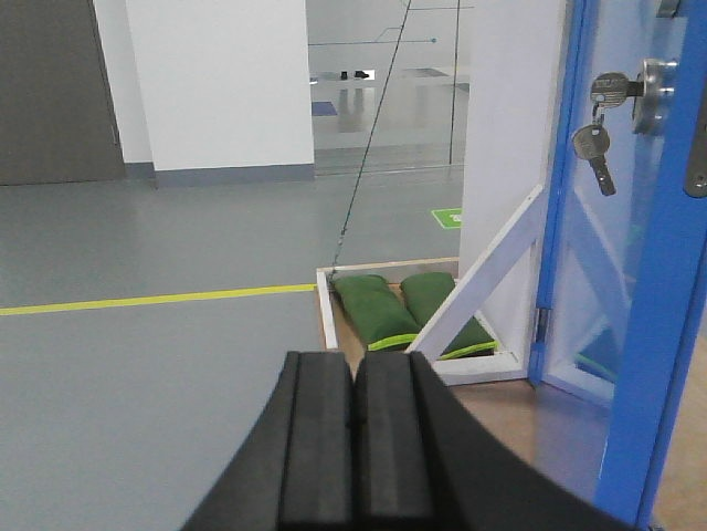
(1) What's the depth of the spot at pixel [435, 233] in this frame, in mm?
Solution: 2618 mm.
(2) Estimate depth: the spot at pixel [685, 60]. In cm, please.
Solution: 50.9 cm.
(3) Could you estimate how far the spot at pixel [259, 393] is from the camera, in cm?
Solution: 155.7 cm.
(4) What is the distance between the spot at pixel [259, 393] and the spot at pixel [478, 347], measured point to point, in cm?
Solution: 65.6 cm.
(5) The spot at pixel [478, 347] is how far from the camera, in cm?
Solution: 162.2 cm.
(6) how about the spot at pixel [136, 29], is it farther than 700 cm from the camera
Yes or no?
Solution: No.
